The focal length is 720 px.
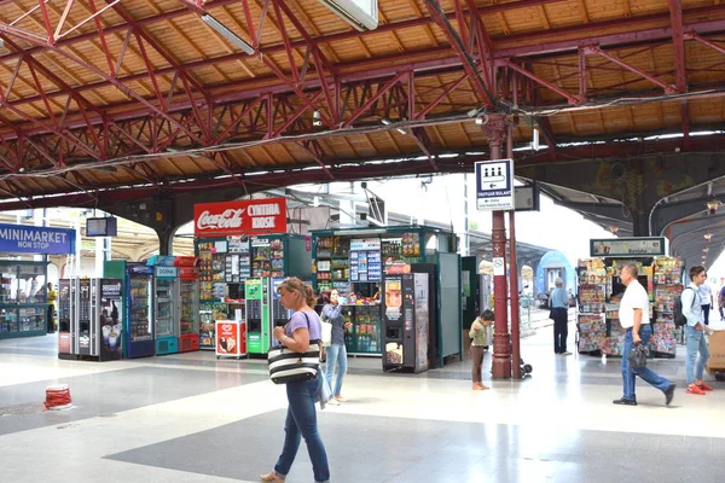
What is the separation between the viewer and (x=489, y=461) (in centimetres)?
637

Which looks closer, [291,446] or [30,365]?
[291,446]

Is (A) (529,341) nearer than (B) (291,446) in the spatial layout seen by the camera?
No

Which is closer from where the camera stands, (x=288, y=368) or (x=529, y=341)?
(x=288, y=368)

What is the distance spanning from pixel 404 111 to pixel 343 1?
1116 centimetres

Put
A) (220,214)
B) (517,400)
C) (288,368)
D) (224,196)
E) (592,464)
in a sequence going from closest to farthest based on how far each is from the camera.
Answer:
(288,368) → (592,464) → (517,400) → (220,214) → (224,196)

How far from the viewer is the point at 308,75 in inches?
544

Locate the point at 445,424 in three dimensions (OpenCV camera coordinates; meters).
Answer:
(0.93, 2.06, 8.08)

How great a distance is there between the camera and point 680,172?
50.8ft

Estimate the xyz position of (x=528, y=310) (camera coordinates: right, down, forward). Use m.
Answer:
(5.31, 2.22, 22.98)

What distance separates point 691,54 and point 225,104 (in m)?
9.47

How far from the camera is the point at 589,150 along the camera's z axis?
1603 centimetres

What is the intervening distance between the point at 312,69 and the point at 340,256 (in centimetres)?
412

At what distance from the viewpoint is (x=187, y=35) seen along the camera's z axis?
13.0 m

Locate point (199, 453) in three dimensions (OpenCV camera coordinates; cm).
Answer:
(-155, 202, 684)

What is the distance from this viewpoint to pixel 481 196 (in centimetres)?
1190

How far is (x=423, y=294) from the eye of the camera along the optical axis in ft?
43.0

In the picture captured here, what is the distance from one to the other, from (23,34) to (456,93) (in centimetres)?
868

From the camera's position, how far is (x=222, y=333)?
1562 cm

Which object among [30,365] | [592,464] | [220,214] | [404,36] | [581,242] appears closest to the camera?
[592,464]

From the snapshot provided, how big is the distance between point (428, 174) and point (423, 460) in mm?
12285

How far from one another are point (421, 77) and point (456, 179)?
68.0 ft

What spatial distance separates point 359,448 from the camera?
274 inches
